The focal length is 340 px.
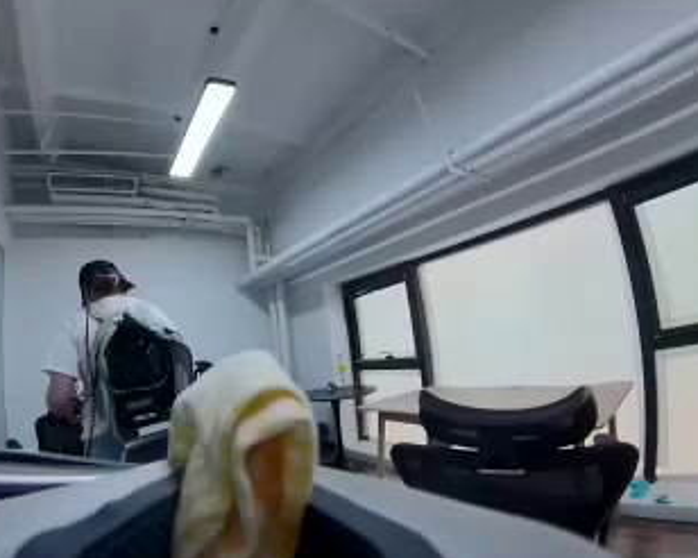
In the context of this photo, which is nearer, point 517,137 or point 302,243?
point 517,137

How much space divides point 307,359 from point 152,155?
2.906 meters

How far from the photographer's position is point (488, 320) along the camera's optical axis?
286.9 centimetres

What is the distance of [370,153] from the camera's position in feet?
10.358

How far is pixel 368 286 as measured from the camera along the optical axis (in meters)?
3.813

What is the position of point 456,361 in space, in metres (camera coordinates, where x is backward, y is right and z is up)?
(-3.088, 0.958, -0.706)

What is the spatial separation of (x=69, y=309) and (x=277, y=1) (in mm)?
3550

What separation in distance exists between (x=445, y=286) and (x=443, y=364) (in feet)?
2.251

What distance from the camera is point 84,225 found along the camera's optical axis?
3221mm

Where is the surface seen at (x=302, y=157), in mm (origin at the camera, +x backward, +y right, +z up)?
(-3880, -486, 1406)

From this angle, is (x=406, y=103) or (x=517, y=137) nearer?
(x=517, y=137)

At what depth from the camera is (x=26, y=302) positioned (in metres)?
2.525

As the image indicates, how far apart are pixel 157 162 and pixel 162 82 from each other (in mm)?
1203

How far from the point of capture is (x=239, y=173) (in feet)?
13.572

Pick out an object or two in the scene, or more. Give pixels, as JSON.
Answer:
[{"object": "backpack", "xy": [112, 366]}]

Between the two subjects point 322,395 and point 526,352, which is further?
point 322,395

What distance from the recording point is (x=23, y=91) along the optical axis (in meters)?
1.939

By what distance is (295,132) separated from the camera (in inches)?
142.00
